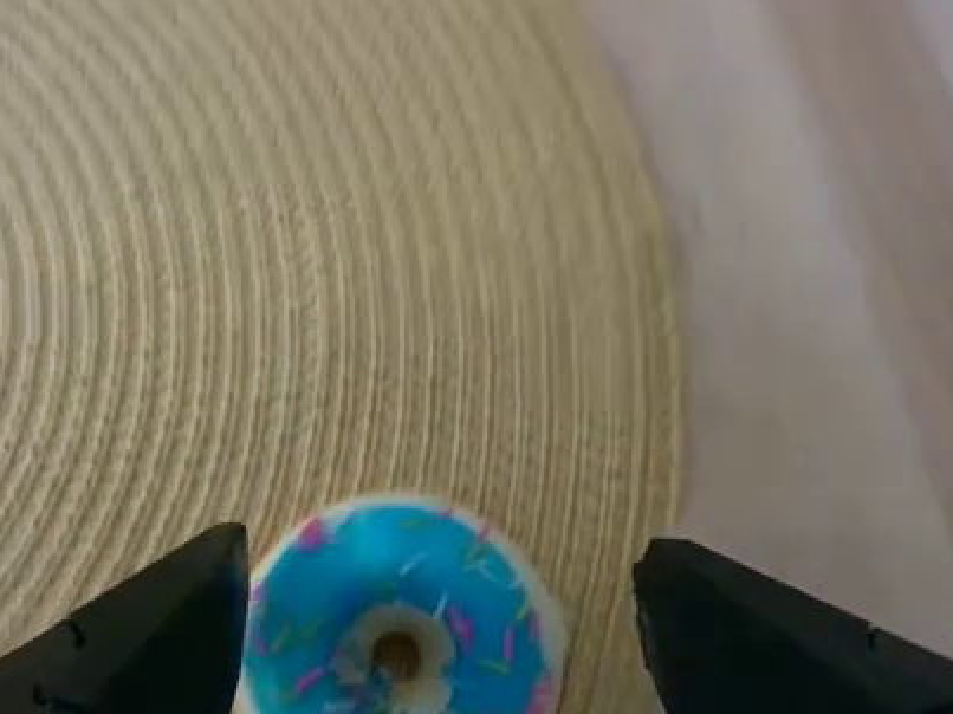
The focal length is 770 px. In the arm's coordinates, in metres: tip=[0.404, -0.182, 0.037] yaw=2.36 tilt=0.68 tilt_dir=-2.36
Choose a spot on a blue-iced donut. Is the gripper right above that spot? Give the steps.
Blue-iced donut: pixel (407, 634)
Spot straight below the gripper: (449, 563)
Error right in the image ≈ -0.006 m
Error up in the image ≈ -0.010 m
Image right, in the arm's axes = (cos(yaw), sin(yaw)) = (cos(2.36), sin(2.36)) = (-0.710, 0.704)
Image up, in the arm's axes = (-sin(yaw), cos(yaw)) = (-0.704, -0.710)
Move = error right × image right + error up × image up = -0.006 × (-0.710, 0.704) + (-0.010) × (-0.704, -0.710) = (0.011, 0.003) m
New position = tip + move = (0.404, -0.182) + (0.011, 0.003) = (0.415, -0.179) m
Distance to move = √(0.011² + 0.003²) = 0.011 m
Lined up (within 0.02 m)? 0.011 < 0.02, so yes
